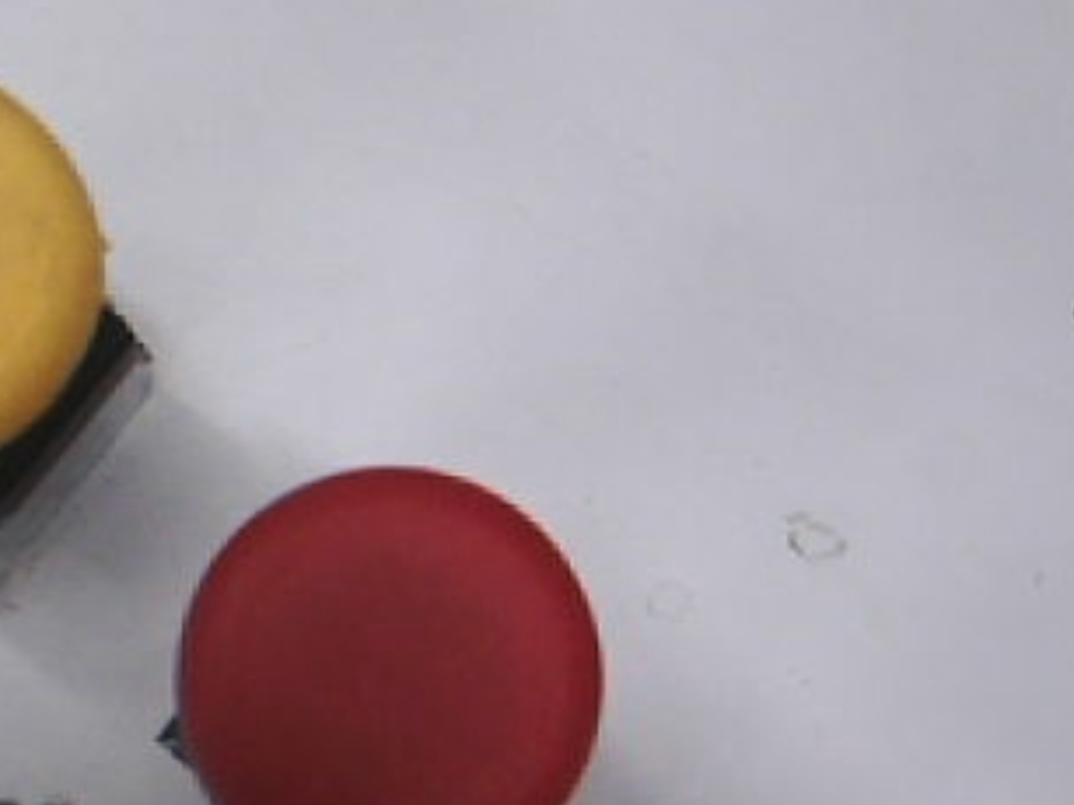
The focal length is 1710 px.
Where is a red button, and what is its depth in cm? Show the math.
Position in the image: (386, 638)
Opposite edges: (180, 682), (599, 682)
Size in the image = 599 − 180 = 419 px
True size ≈ 3.8 cm
Distance = focal length × true size ÷ size in the image = 1710 × 3.8 ÷ 419 = 15.5 cm
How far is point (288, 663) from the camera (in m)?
0.152
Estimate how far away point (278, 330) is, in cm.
23.0
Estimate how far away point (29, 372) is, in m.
0.151
